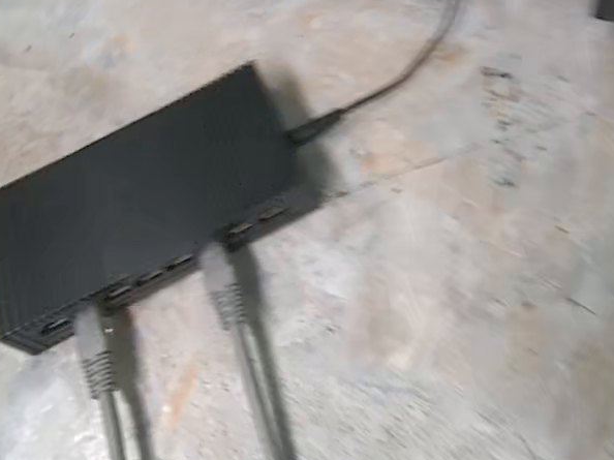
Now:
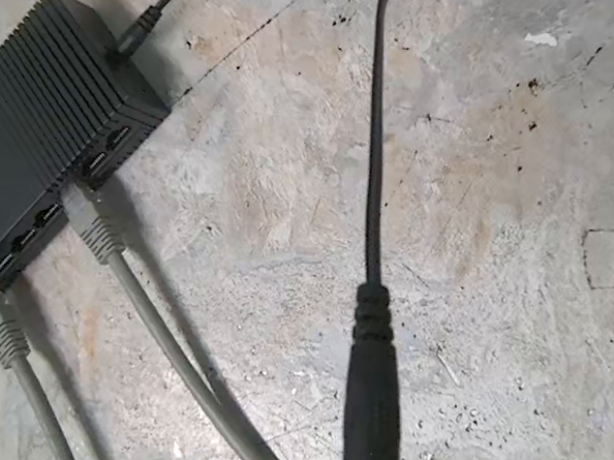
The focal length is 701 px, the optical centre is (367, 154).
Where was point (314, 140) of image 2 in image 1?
[456, 282]
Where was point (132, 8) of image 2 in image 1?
[311, 103]
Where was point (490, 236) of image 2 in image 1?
[610, 435]
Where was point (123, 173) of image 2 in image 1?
[257, 247]
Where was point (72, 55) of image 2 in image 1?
[256, 127]
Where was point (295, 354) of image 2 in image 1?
out of view
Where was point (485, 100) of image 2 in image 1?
out of view
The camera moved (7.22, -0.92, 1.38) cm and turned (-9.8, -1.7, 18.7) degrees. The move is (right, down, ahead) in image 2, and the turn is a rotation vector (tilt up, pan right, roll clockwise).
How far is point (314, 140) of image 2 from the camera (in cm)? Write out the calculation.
Match in image 1: (456, 282)
Lens distortion: small, but non-square pixels can throw off triangulation
Estimated depth ≈ 27.6 cm
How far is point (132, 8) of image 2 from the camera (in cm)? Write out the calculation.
Match in image 1: (311, 103)
Lens distortion: small, but non-square pixels can throw off triangulation
Estimated depth ≈ 31.4 cm
